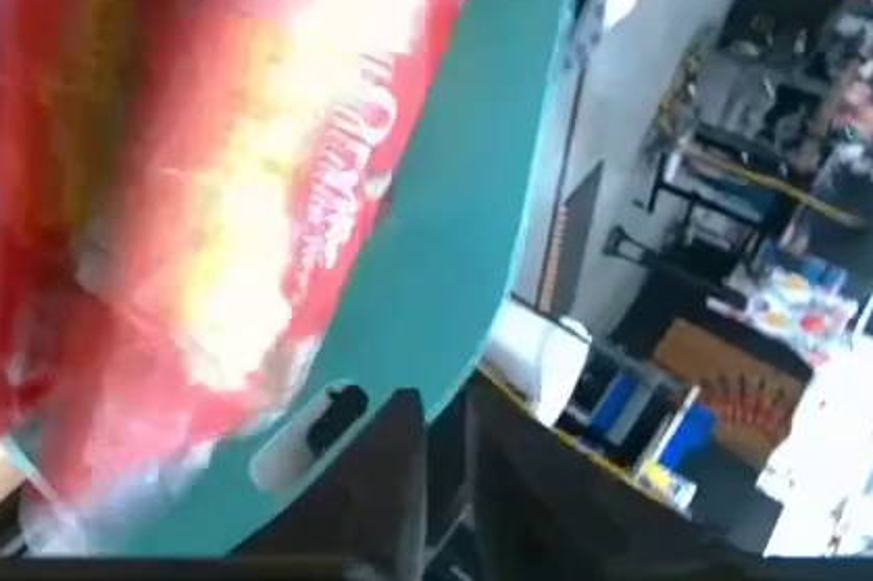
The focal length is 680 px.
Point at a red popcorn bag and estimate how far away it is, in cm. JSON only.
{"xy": [305, 9], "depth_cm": 13.6}
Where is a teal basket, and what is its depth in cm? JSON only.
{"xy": [426, 290], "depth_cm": 27.5}
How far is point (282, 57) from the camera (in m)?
0.138
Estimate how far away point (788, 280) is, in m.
4.481
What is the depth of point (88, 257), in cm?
15.3
